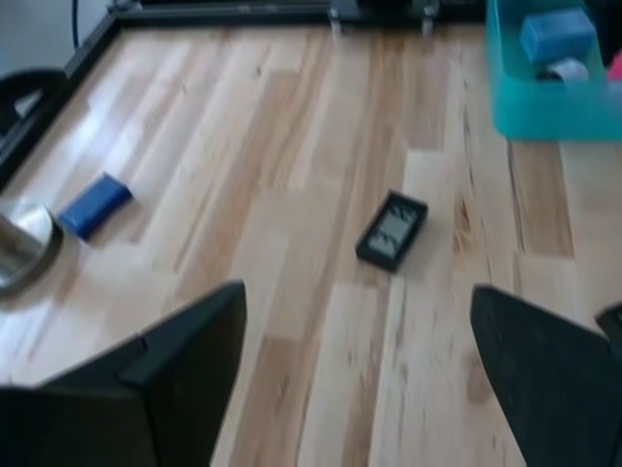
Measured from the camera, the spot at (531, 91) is 0.333 m away.
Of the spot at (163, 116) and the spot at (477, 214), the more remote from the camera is the spot at (163, 116).
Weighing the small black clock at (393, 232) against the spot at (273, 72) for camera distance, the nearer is the small black clock at (393, 232).
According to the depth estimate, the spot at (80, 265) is 0.371 m from the camera.
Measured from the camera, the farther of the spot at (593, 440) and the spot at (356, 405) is the spot at (356, 405).
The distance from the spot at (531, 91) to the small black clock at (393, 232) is 0.161 m.
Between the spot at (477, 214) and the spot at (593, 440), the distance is 0.292 m.
